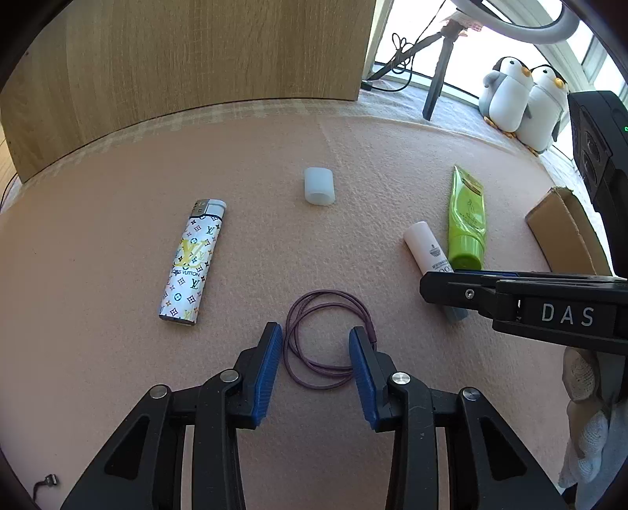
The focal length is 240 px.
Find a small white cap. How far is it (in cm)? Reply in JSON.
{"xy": [318, 186], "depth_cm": 16.3}
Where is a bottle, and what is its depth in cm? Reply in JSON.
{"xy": [425, 244], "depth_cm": 15.4}
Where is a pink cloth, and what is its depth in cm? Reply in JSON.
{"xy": [275, 157], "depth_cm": 18.8}
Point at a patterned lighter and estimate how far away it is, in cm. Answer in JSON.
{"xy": [192, 263], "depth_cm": 12.5}
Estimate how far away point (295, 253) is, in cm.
15.0
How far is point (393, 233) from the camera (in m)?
0.170
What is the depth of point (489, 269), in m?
0.173
